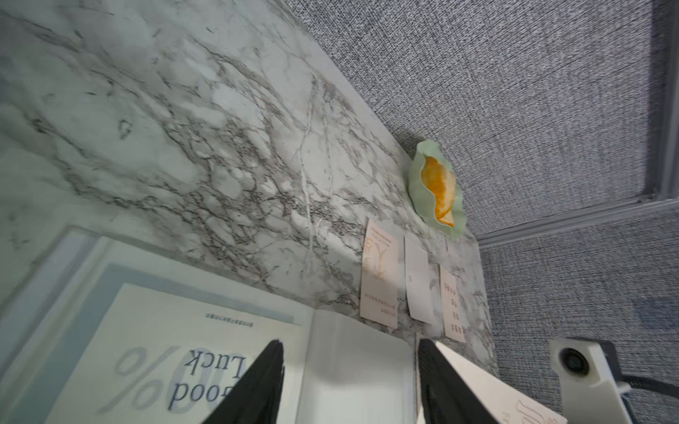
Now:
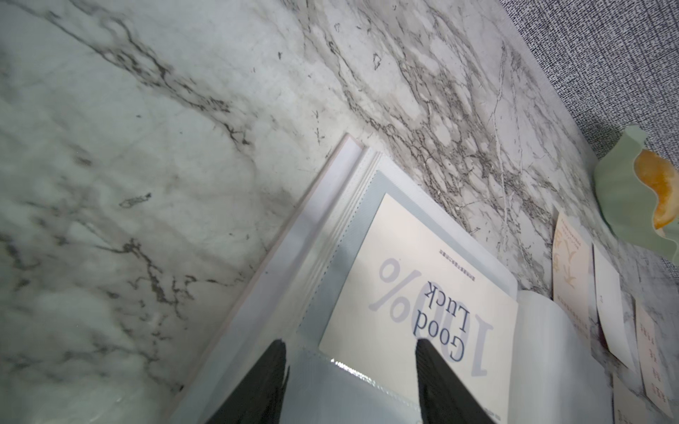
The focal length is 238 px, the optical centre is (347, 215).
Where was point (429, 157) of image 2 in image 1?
[209, 216]
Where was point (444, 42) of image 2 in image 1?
[233, 89]
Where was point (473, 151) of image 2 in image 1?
[272, 193]
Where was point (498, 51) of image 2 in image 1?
[307, 86]
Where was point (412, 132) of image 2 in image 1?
[183, 196]
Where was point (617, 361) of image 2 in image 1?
[421, 322]
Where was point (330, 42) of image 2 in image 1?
[35, 120]
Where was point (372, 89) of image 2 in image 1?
[117, 163]
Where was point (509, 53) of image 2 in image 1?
[321, 86]
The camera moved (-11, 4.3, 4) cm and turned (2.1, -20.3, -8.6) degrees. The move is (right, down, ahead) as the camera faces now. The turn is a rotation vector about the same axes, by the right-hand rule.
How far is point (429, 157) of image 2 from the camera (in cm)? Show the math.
Match in image 1: (209, 216)
Lens distortion: small
With the camera's turn undone = (209, 216) rotated by (-2.1, 20.3, 8.6) degrees = (306, 212)
Disparity in x = 306 − 429 = -123 px
Pixels from centre = 306 − 347 = -41 px
Depth = (focal length × move right − pixels from centre × move ahead) ÷ disparity = (238 × (-11) − (-41) × 4) ÷ (-123) = (-2618 − (-164)) ÷ (-123) = -2454 ÷ (-123) = 20.0 cm
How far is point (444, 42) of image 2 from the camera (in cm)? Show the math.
Match in image 1: (233, 89)
Lens distortion: small, but non-square pixels can throw off triangulation
Estimated depth ≈ 25.5 cm
